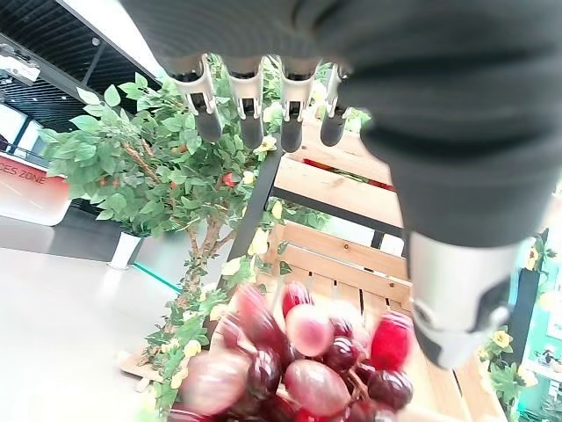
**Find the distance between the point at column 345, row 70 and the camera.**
roughly 6.9 cm

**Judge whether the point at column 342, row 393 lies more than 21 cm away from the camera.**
no

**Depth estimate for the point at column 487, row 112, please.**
roughly 6.2 cm

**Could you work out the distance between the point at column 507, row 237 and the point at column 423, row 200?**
roughly 2.4 cm

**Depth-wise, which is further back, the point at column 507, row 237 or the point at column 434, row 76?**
the point at column 507, row 237

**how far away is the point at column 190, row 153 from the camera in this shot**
roughly 82.6 cm

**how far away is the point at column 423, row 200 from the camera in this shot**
roughly 7.9 cm

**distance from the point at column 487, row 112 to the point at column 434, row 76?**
roughly 1.8 cm

